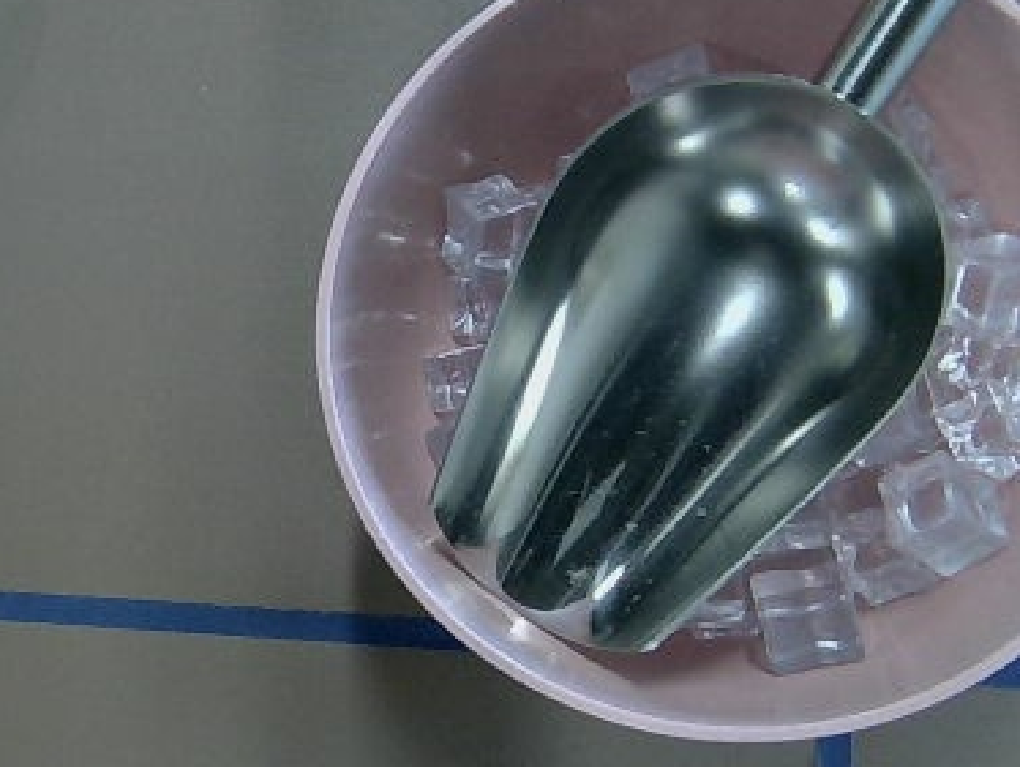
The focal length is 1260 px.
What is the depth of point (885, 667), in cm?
31.3
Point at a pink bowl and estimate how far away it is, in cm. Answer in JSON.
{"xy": [516, 94], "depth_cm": 34.9}
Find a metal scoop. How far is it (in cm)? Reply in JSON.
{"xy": [721, 312], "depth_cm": 31.3}
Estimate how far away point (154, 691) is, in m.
0.417
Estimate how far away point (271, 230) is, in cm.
42.6
